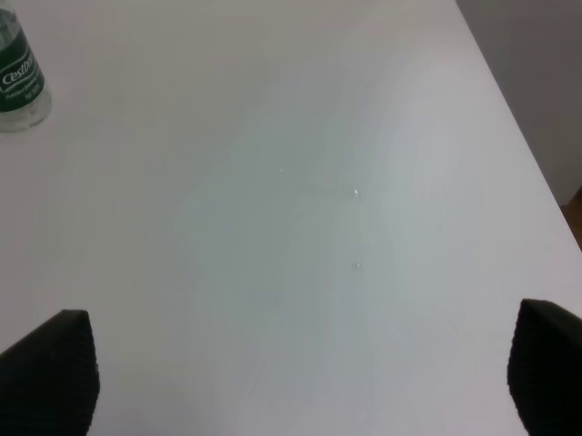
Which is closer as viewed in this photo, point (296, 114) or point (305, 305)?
point (305, 305)

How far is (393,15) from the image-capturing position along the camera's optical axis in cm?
54.6

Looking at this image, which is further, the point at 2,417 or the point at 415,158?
the point at 415,158

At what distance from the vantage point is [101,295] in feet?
1.075

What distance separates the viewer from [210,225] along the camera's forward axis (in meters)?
0.367

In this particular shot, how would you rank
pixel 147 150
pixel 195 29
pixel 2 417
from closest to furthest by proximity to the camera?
pixel 2 417 → pixel 147 150 → pixel 195 29

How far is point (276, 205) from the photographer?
384 mm

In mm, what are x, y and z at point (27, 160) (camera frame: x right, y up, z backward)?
(-182, 40, -384)

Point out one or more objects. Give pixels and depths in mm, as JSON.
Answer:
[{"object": "bottle", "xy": [16, 78], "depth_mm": 367}]

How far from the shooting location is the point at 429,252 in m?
0.376

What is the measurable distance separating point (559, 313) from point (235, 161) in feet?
1.035

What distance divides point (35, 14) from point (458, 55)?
0.379 meters

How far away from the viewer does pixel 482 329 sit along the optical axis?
34.5 centimetres

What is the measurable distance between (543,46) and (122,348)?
2.232 feet

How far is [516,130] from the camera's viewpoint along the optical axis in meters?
0.469

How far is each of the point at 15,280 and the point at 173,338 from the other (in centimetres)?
10.0

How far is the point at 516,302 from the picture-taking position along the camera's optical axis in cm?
36.2

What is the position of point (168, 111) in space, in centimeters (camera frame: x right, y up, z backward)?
(-9.6, 8.3, -42.9)
